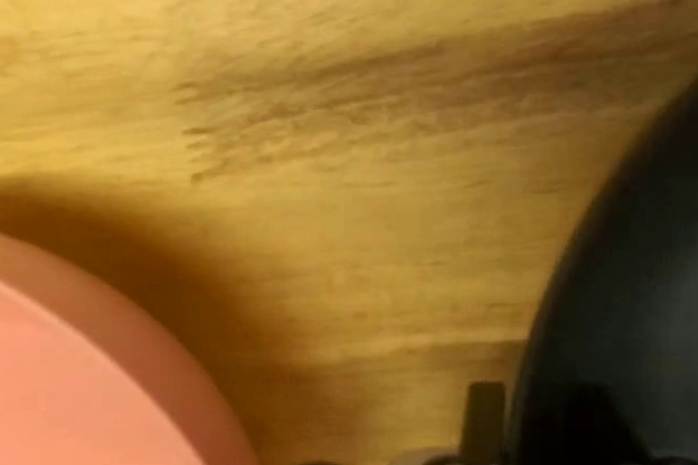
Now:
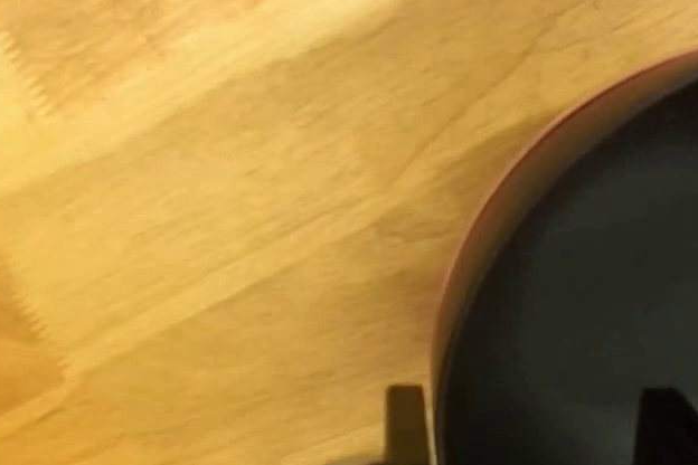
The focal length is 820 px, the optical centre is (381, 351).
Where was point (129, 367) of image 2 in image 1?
out of view
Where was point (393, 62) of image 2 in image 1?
out of view
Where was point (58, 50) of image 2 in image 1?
out of view
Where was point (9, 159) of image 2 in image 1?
out of view
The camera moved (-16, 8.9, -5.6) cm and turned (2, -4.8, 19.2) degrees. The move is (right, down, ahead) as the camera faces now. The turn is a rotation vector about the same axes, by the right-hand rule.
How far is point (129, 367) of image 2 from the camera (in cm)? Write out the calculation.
Match in image 1: out of view, so can't triangulate
Depth: about 31.6 cm
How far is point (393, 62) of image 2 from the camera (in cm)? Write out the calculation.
Match in image 1: out of view, so can't triangulate
Depth: about 27.2 cm
